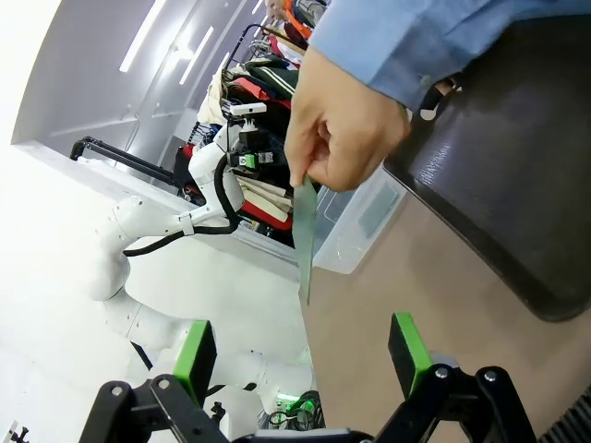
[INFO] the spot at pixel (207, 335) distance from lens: 0.15 m
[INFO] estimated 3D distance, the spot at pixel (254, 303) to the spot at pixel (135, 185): 1.08 m
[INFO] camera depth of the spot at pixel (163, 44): 3.29 m
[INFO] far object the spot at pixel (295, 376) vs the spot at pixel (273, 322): the spot at pixel (273, 322)
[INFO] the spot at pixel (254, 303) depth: 2.03 m
